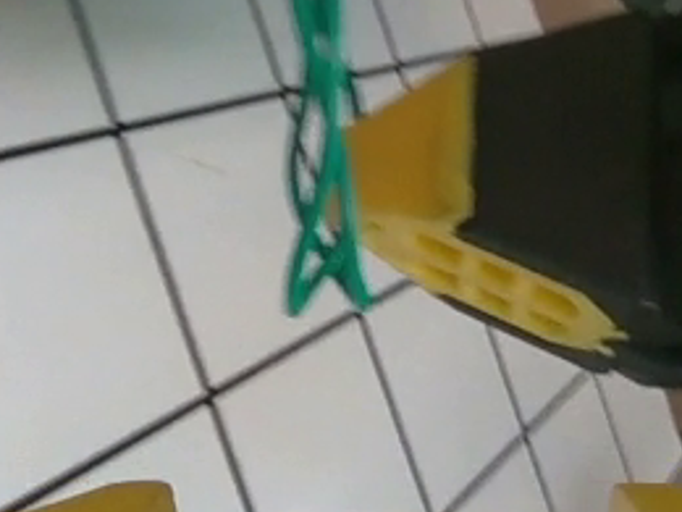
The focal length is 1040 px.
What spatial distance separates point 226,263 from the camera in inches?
15.69

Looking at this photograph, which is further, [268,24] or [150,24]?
[268,24]

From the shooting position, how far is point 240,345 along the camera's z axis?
0.39 m

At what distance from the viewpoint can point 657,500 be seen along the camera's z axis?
8.6 cm

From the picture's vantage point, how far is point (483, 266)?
0.20 metres

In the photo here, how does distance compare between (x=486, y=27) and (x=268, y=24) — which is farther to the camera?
(x=486, y=27)

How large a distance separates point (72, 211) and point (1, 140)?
0.108ft

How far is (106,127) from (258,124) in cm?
8.1

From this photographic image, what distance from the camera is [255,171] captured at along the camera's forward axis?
0.42 metres

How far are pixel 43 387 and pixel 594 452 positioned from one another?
372 mm

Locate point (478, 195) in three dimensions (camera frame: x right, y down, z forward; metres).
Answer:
(0.024, -0.011, 0.183)

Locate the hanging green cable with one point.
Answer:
(313, 116)

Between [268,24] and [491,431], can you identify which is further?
[491,431]

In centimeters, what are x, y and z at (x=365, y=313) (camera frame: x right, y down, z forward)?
(1.1, 2.5, 46.1)

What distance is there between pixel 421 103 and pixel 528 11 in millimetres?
508

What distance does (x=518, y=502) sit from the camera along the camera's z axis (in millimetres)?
525

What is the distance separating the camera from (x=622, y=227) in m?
0.18

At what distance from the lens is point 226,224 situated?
40.3 cm
